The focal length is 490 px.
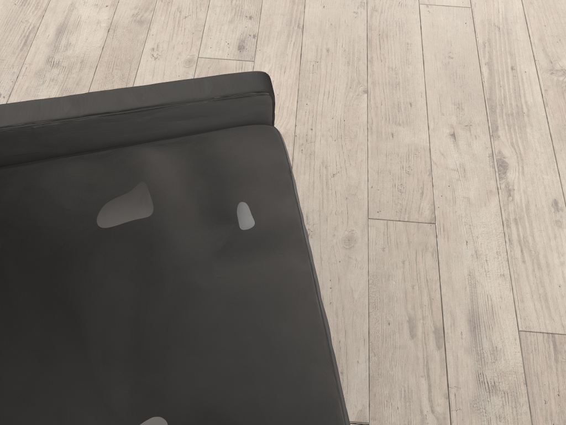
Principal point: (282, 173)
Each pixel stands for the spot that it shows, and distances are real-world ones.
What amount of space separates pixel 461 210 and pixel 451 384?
54 cm

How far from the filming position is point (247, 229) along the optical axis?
98cm

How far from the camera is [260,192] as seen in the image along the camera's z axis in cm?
103

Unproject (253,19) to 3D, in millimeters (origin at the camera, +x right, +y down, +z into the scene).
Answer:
(-117, -621, 1977)

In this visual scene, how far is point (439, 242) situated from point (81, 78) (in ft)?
4.58

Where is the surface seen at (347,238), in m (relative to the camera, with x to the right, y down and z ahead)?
(0.20, 0.21, 1.54)

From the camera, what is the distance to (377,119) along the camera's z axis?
69.2 inches

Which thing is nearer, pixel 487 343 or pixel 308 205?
pixel 487 343

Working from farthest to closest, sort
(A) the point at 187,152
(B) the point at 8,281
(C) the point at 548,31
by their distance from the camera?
(C) the point at 548,31 > (A) the point at 187,152 > (B) the point at 8,281

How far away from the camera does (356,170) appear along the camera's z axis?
166cm

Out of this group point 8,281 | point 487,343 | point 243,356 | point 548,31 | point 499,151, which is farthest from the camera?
point 548,31

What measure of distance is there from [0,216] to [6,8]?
52.4 inches

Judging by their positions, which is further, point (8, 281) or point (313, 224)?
point (313, 224)

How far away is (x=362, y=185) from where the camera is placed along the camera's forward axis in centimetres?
163

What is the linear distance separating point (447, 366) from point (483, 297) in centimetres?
24

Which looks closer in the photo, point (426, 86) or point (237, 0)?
point (426, 86)

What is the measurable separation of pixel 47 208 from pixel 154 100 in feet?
1.04

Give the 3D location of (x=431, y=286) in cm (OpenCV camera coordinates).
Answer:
(45, 34, 147)

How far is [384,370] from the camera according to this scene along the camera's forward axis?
1360 millimetres

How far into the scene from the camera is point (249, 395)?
0.85 metres

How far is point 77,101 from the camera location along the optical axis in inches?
41.5

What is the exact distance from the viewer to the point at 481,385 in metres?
1.35

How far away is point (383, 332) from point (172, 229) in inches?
29.5
